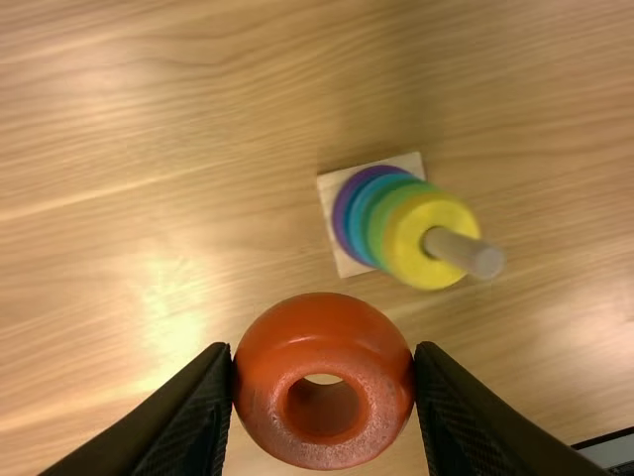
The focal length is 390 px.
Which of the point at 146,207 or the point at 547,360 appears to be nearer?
the point at 146,207

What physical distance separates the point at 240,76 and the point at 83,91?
11.7 cm

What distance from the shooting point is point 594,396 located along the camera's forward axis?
1.238 ft

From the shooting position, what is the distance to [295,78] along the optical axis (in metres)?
0.301

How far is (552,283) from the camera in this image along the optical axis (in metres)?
0.353

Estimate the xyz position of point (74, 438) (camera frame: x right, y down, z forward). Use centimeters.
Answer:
(-21.0, 17.3, 32.7)

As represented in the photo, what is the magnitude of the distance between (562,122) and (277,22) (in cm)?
25.2

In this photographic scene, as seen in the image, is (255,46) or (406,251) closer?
(406,251)

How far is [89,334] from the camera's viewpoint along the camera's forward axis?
0.315 meters

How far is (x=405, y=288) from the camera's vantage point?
1.111 ft

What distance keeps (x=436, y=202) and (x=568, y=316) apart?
0.265m

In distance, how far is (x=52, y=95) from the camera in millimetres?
285

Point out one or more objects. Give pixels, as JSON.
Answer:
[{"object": "orange ring", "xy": [322, 334]}]

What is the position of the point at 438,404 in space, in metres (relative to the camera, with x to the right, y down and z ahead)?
(0.020, 0.028, 0.064)

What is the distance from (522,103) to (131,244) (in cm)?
34.3

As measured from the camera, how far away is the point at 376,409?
0.083 meters

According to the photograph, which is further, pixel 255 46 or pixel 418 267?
pixel 255 46

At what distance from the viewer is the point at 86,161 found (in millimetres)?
295
